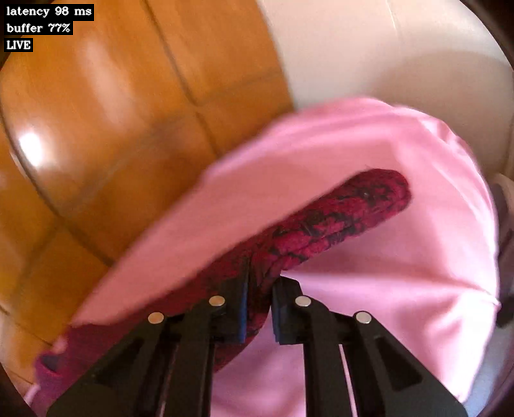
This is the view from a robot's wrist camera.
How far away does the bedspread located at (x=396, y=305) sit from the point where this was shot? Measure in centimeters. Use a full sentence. The z-distance from the camera to the bedspread located at (x=396, y=305) is 14.6 cm.
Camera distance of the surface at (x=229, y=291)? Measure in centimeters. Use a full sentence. Relative to the camera, the surface at (x=229, y=291) sits at a depth of 8.5 cm.
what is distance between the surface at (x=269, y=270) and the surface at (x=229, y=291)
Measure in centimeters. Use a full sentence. The surface at (x=269, y=270) and the surface at (x=229, y=291) are 2.4 cm apart.
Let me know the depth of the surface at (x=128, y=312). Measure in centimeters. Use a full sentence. Measured from the camera, the surface at (x=128, y=312) is 25.1 cm away.
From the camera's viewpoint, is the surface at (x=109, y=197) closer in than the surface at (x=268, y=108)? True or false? True.
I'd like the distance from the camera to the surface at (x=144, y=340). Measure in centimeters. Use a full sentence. From the lens, the surface at (x=144, y=340) is about 5.3 cm away.
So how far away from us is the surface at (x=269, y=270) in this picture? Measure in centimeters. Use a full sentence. The distance between the lens and the surface at (x=269, y=270) is 9.9 cm.
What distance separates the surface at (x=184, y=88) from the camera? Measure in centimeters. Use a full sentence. The range from the camera to the surface at (x=184, y=88) is 34.9 cm.
